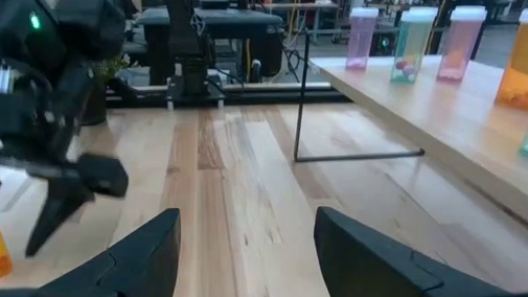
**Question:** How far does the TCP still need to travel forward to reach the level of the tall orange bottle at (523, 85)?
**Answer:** 0.159 m

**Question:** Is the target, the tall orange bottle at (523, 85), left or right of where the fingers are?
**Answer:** Right

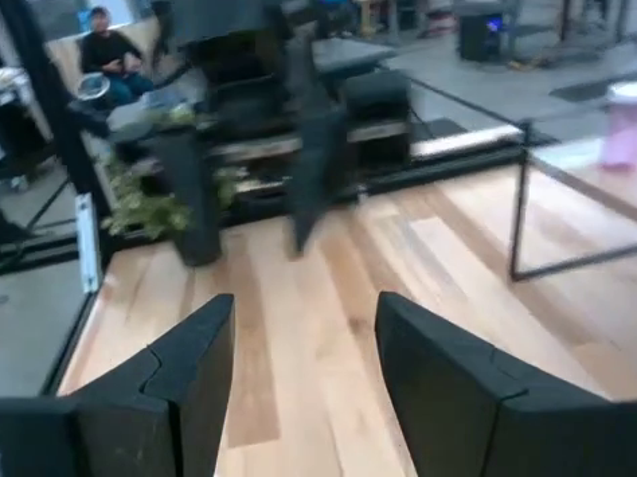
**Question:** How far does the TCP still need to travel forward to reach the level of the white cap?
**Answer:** 0.249 m

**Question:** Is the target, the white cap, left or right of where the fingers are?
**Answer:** Right

